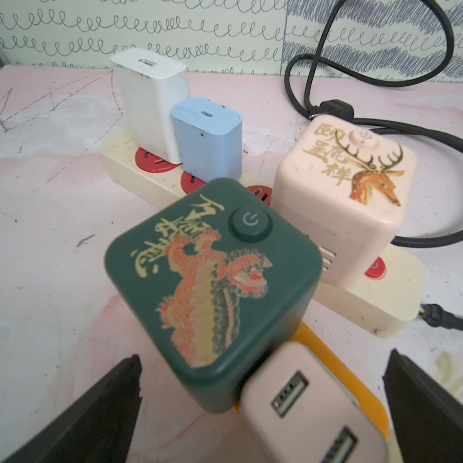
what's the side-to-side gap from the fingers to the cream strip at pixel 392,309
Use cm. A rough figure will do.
right: 7cm
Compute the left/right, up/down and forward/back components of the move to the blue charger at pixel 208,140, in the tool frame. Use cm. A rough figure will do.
left: 3cm, then up: 6cm, then forward: 10cm
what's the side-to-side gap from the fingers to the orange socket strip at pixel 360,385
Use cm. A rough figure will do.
right: 4cm
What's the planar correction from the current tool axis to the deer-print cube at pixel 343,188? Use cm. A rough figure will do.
right: 3cm, then up: 5cm
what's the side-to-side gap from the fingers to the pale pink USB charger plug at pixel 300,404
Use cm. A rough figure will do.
right: 1cm
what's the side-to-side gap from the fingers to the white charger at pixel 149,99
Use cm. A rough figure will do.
left: 7cm
